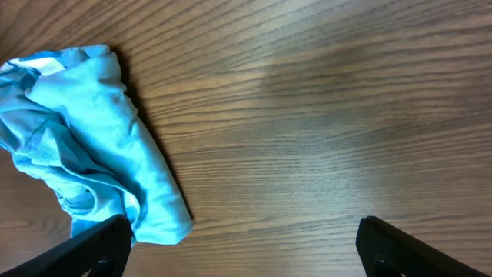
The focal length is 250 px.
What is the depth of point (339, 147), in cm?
22.0
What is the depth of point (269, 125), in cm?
23.0
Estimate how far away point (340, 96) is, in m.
0.202
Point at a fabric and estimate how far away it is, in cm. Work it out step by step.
Pixel: (75, 138)
Edge pixels: (37, 178), (144, 127)
Size in pixels = √((144 − 37)² + (178 − 127)²) = 119 px
Physical size ≈ 11.6 cm
Distance from the camera = focal length × physical size / size in pixels = 250 × 11.6 / 119 = 24.4 cm
